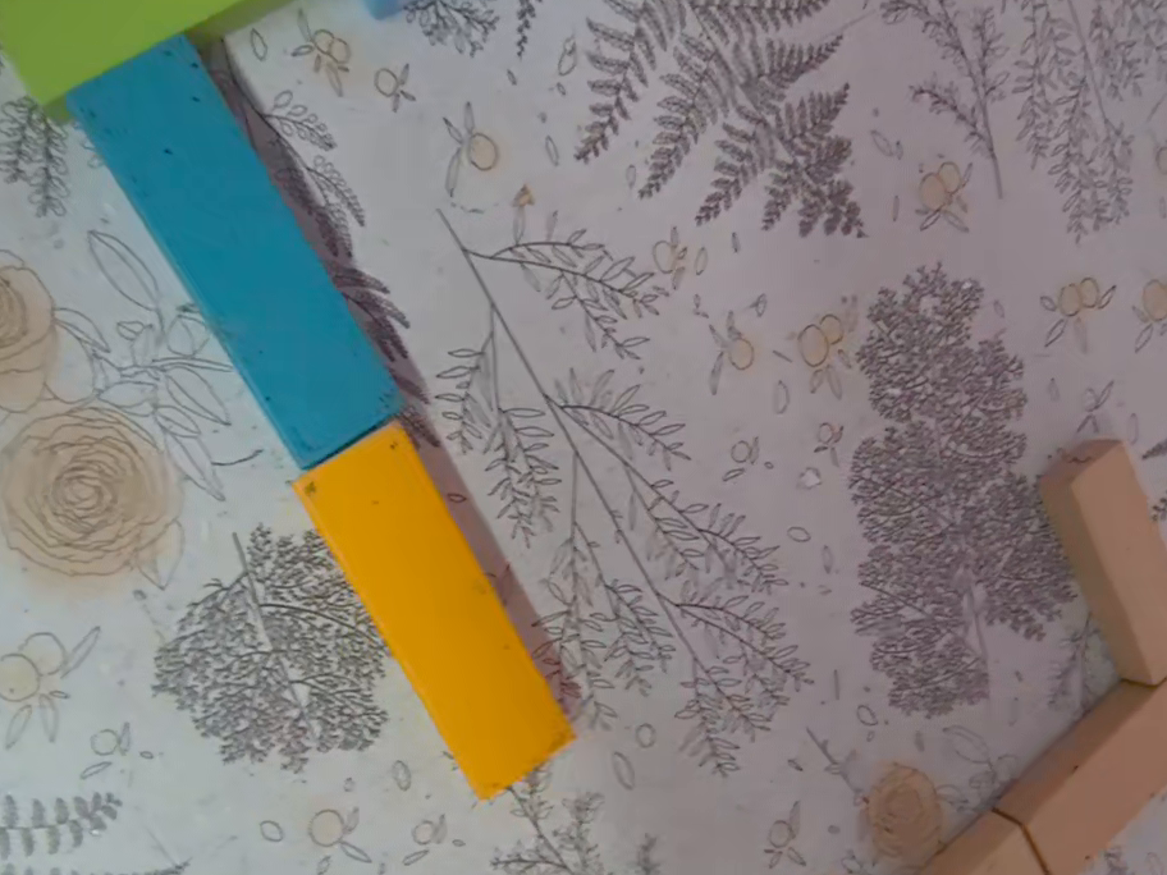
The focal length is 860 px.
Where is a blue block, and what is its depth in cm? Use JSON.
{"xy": [172, 142], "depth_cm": 19.4}
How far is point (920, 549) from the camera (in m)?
0.274
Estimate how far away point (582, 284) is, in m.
0.237
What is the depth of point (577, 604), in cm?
24.4
